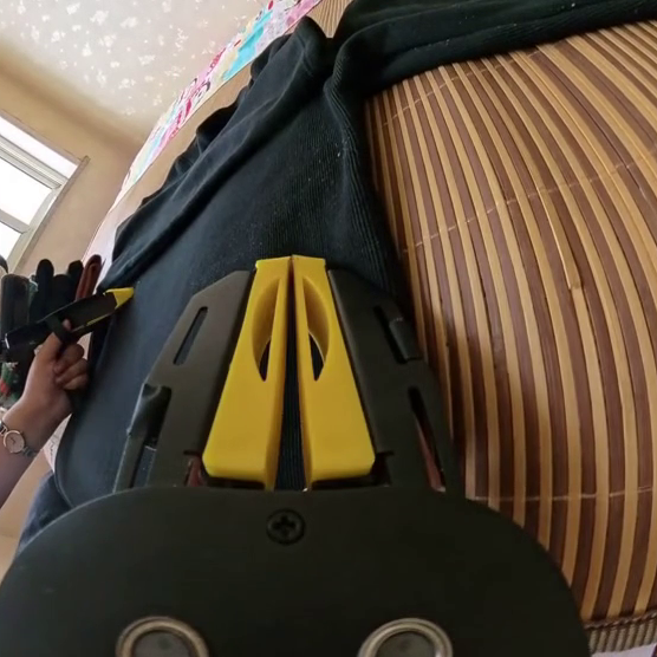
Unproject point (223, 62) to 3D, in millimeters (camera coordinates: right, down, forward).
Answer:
(-378, -1005, 952)

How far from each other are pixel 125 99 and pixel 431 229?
2287 mm

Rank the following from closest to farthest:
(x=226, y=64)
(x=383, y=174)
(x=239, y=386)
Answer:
(x=239, y=386) < (x=383, y=174) < (x=226, y=64)

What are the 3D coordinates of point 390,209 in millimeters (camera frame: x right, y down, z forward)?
(31, -56, 153)

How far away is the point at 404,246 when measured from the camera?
0.461 ft

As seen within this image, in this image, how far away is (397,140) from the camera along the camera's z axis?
6.54 inches

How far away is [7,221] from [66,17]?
1313mm

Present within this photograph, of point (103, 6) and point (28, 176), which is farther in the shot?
point (28, 176)

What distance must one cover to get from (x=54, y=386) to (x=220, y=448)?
0.36 metres

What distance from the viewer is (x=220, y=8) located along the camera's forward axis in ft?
3.31

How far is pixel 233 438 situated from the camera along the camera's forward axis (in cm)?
6.8

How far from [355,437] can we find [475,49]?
0.21 m

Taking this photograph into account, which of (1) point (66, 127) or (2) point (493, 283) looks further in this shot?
(1) point (66, 127)

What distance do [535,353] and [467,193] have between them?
0.07 meters

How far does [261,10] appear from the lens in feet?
3.36

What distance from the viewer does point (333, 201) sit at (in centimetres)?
16.4

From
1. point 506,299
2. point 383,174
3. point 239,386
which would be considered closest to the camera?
point 239,386

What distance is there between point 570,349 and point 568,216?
0.05m

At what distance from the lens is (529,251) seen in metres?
0.10

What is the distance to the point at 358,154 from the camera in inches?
6.21

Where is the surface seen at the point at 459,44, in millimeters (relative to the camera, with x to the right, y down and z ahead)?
(84, -160, 141)

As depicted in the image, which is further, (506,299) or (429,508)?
(506,299)

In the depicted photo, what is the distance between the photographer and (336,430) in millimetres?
72
